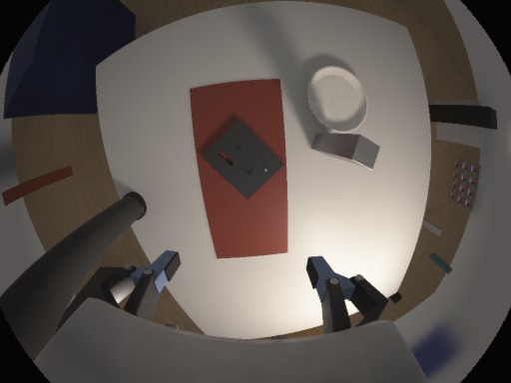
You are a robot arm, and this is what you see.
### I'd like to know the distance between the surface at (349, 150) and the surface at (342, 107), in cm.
Around 22.5 cm

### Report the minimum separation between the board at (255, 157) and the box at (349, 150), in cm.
Around 8.3 cm

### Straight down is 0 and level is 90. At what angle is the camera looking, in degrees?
Around 18 degrees

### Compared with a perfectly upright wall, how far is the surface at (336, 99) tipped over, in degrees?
Around 90 degrees

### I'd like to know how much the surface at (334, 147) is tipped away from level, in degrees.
Around 90 degrees

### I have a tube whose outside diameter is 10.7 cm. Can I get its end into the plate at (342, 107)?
Yes

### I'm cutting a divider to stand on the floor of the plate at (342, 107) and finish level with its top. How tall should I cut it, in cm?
Around 1.8 cm

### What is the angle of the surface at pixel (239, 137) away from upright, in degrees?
Around 90 degrees

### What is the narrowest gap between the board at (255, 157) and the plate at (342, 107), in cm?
Around 14.1 cm

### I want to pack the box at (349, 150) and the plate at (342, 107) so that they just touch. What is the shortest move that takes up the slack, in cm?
Around 2.0 cm

